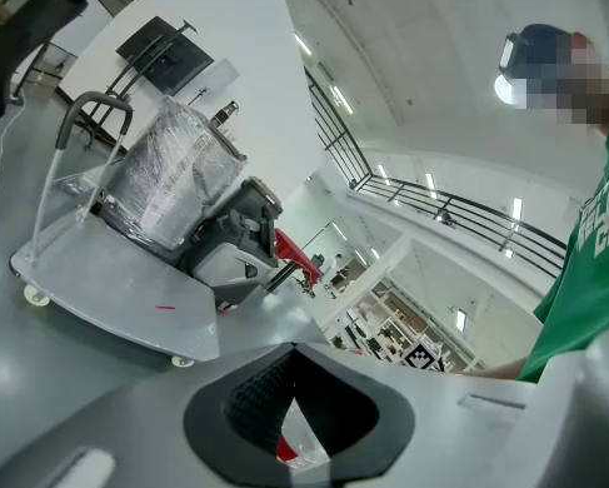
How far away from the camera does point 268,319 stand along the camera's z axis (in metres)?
2.125

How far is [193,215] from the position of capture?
116.6 cm

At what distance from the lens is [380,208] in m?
4.133

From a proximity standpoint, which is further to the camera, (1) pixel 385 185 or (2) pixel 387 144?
(2) pixel 387 144

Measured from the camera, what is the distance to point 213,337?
0.977 m

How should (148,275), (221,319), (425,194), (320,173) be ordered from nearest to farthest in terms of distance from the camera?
(148,275), (221,319), (425,194), (320,173)

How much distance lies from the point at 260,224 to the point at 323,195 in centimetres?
492.3

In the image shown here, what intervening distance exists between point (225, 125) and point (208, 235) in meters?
0.844

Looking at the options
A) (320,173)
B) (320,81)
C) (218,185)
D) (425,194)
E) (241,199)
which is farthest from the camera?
(320,81)

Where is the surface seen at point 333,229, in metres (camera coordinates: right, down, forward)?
(1.059, -0.534, 6.966)

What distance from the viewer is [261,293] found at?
8.364ft

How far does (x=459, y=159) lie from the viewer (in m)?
3.742

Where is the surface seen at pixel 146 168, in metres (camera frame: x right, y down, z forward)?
(-0.936, -0.467, 0.894)

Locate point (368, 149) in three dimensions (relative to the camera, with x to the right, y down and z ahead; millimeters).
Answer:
(2377, -3503, 6534)

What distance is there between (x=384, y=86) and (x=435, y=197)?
383.4 cm

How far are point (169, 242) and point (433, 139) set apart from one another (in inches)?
246.61

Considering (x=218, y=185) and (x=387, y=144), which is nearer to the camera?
(x=218, y=185)

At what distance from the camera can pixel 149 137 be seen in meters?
0.840

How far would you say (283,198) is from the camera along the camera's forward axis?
2.954 m

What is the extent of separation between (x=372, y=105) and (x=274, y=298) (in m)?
6.936

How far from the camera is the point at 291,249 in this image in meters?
2.524

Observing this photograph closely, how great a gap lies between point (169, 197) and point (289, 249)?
1684mm

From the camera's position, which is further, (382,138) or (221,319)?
(382,138)
